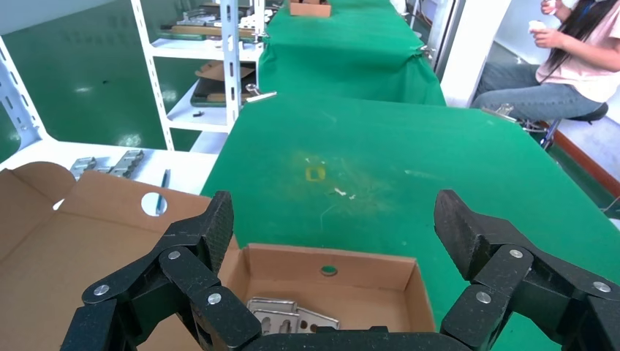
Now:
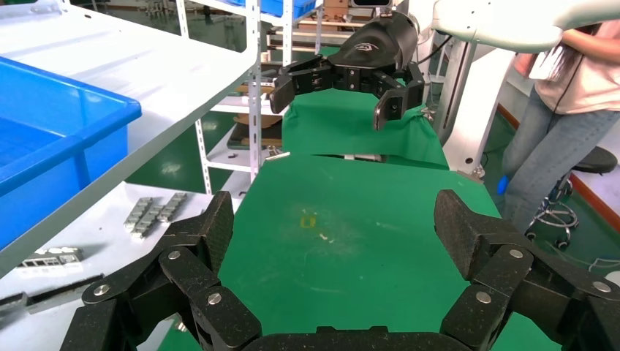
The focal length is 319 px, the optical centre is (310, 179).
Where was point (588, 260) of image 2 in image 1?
hidden
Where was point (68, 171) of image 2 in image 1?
out of view
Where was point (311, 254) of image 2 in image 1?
[329, 216]
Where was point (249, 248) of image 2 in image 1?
[240, 212]
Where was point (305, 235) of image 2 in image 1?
[316, 191]
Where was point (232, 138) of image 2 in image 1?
[196, 94]
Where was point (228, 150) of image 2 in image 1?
[192, 108]
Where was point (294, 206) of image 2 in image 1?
[293, 155]
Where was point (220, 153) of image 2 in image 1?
[183, 111]
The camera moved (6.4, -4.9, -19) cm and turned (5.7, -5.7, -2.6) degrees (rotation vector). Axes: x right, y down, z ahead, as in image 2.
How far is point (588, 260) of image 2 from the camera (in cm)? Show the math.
Same point in image 1: hidden, so can't triangulate
Estimated depth ≈ 177.0 cm
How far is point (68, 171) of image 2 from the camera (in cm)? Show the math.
Same point in image 1: out of view, so can't triangulate
Estimated depth ≈ 26.9 cm
